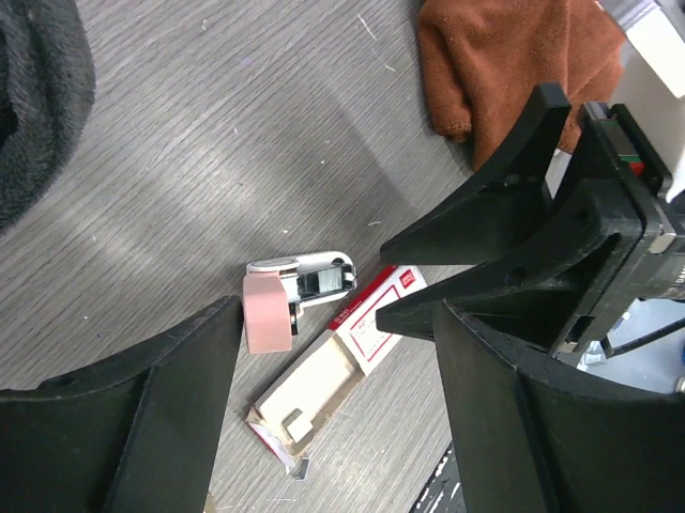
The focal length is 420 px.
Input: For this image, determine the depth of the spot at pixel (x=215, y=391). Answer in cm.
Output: 11.8 centimetres, roughly.
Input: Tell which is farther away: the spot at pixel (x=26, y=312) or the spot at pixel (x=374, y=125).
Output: Looks like the spot at pixel (x=374, y=125).
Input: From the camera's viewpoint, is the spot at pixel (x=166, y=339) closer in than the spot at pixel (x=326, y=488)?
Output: Yes.
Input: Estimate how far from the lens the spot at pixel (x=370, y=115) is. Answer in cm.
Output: I'd say 25.0 centimetres.
